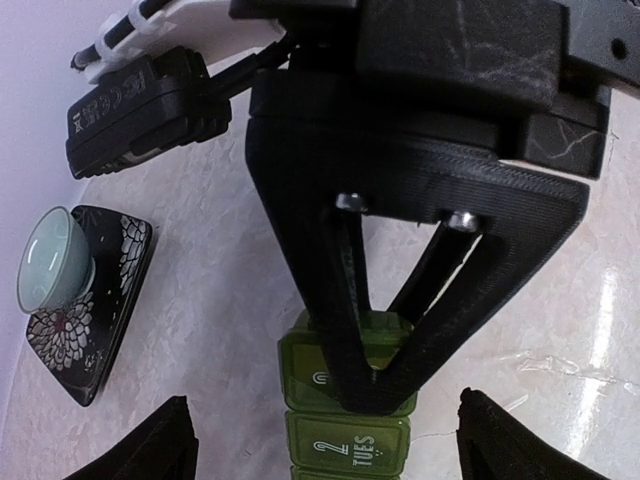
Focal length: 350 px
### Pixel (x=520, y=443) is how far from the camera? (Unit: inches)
That's 2.4 inches.

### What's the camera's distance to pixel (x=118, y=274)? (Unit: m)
It's roughly 0.317 metres from the lens.

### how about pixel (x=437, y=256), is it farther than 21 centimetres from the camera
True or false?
false

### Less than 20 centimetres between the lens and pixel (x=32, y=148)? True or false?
false

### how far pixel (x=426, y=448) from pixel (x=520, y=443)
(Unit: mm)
~142 millimetres

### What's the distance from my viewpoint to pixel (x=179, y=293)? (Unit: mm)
It's 290 millimetres away.

